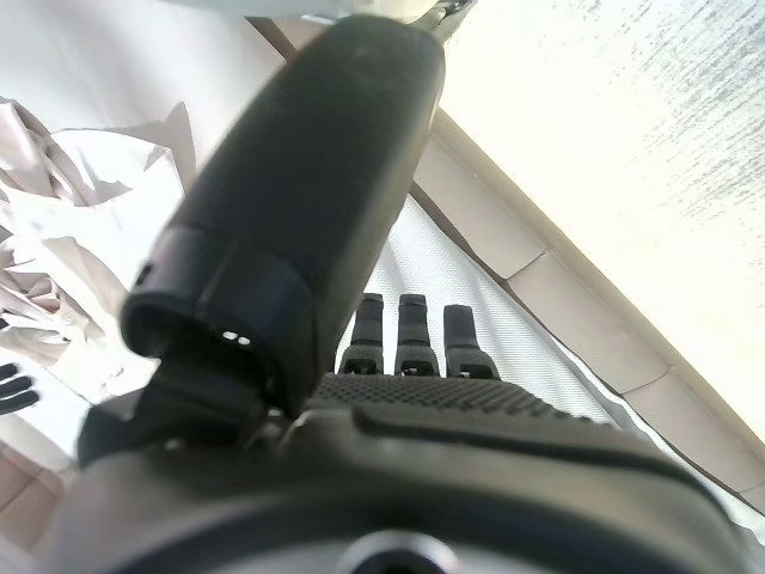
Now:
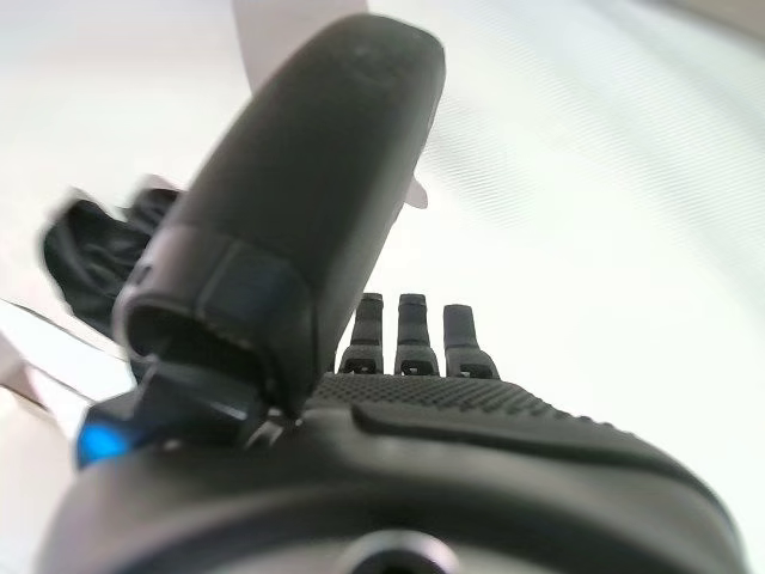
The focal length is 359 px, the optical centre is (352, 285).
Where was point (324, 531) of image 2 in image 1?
on the gripper
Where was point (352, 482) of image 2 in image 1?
on the gripper
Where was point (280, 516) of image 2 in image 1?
on the gripper
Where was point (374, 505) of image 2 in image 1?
on the gripper
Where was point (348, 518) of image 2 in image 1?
on the gripper
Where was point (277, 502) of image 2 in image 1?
on the gripper
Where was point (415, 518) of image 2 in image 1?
on the gripper
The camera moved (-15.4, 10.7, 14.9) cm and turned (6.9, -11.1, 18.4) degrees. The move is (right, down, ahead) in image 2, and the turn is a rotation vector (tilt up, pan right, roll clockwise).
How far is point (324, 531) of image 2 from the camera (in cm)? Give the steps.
In image 1: it moves with the camera, so can't triangulate
Depth by eye ~ 4.1 cm
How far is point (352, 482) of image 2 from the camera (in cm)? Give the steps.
In image 1: it moves with the camera, so can't triangulate
Depth by eye ~ 4.3 cm
